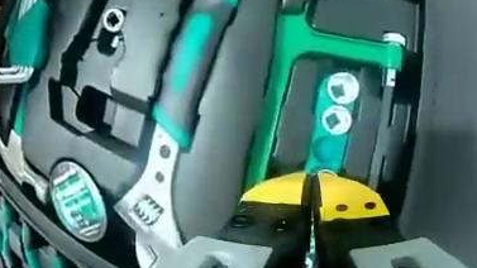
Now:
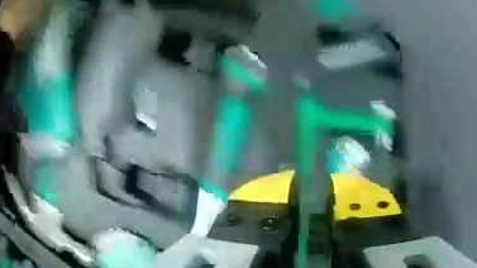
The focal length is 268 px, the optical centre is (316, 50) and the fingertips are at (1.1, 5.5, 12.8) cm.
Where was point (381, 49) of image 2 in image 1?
out of view
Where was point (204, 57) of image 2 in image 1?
out of view
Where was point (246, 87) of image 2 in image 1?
out of view
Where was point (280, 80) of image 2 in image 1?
out of view
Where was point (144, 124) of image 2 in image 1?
[110, 44]
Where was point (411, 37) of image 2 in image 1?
out of view
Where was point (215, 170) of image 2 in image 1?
[174, 94]
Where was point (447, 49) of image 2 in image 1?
out of view
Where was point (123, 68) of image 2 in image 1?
out of view
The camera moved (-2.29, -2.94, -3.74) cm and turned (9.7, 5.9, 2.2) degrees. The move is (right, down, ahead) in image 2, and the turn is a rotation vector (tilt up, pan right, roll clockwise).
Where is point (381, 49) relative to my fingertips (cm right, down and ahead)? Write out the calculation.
Match in image 1: out of view, so can't triangulate
Depth by eye ~ 23.5 cm
Right of the camera = (x - centre x) * depth / focal length = (381 - 316) * 23.5 / 268 = 5.7 cm
Down from the camera = (y - centre y) * depth / focal length = (49 - 50) * 23.5 / 268 = -0.1 cm
From the fingertips = (right, down, depth) - fingertips = (5.7, -0.1, 23.5) - (1.1, 5.5, 12.8) = (4.6, -5.6, 10.7) cm
Between the fingers? no
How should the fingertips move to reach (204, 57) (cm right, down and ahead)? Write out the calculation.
Match in image 1: out of view, so can't triangulate
Depth by eye ~ 19.4 cm
Right of the camera ~ -8.6 cm
Down from the camera ~ 0.5 cm
From the fingertips = (right, down, depth) - fingertips = (-8.6, 0.5, 19.4) - (1.1, 5.5, 12.8) = (-9.7, -5.0, 6.6) cm
Between the fingers? no
